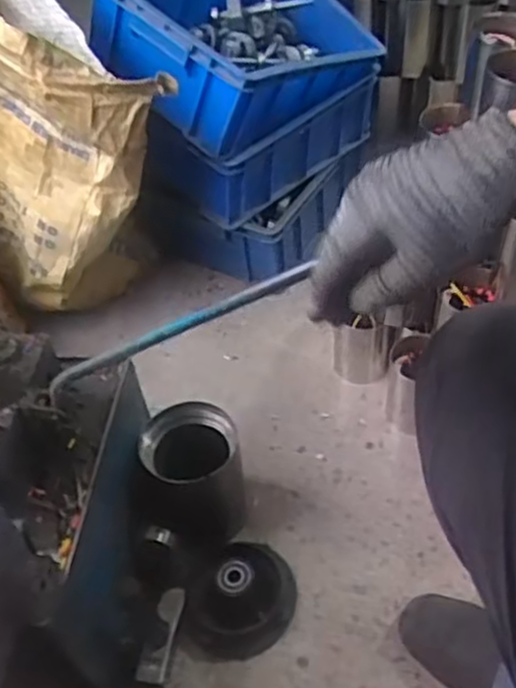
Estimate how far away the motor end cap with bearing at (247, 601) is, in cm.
89.0
